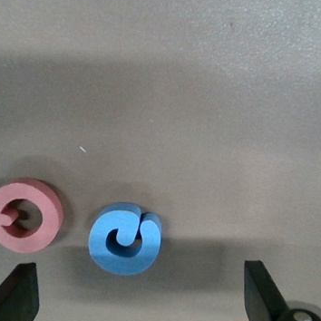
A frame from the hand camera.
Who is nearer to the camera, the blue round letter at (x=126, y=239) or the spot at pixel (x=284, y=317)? the spot at pixel (x=284, y=317)
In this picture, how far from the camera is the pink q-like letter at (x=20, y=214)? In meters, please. 0.160 meters
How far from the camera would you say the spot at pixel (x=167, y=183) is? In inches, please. 6.1 inches
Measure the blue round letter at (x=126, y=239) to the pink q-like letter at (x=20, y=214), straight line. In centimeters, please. 5.0 centimeters
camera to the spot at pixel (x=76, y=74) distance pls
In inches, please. 5.6 inches
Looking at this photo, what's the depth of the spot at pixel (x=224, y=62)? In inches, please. 5.5 inches
